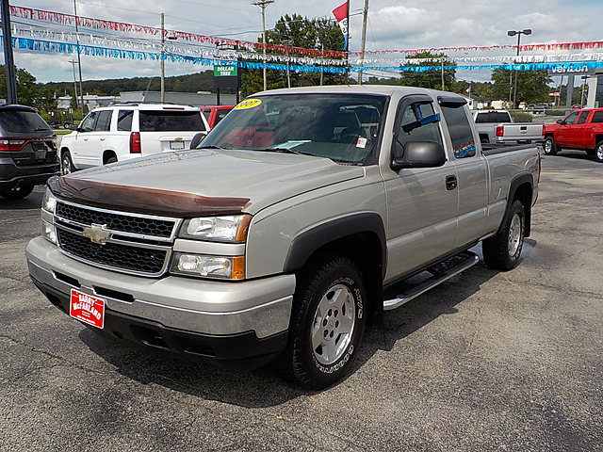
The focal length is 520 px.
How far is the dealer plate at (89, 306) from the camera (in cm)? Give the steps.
Edge pixels: (69, 303), (105, 315)
True span: about 19.9 cm
Span in the image = sqrt((105 - 69)^2 + (315 - 303)^2) = 38 px
Depth = focal length * true span / span in the image = 520 * 19.9 / 38 = 272.3 cm
